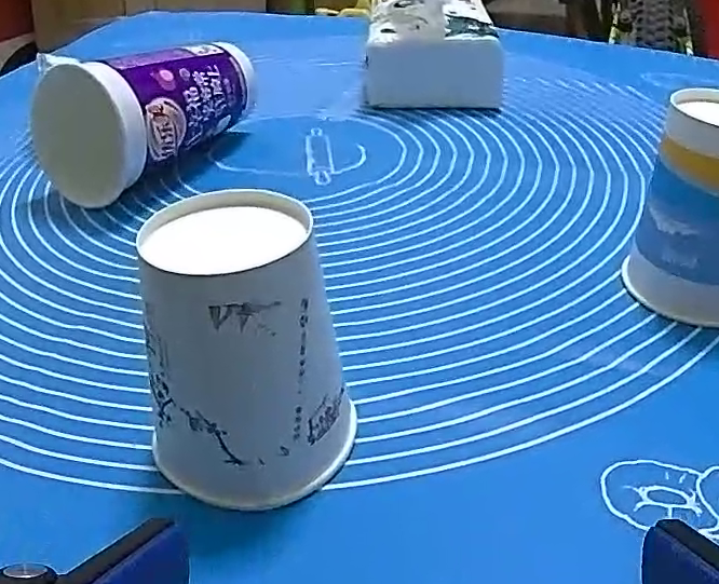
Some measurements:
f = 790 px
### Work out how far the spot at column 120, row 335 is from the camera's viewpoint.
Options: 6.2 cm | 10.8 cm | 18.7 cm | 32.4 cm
32.4 cm

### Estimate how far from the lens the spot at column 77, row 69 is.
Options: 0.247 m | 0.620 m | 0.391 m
0.391 m

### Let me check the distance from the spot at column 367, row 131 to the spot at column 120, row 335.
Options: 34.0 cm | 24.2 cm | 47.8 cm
24.2 cm

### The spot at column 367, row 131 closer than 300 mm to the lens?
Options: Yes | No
No

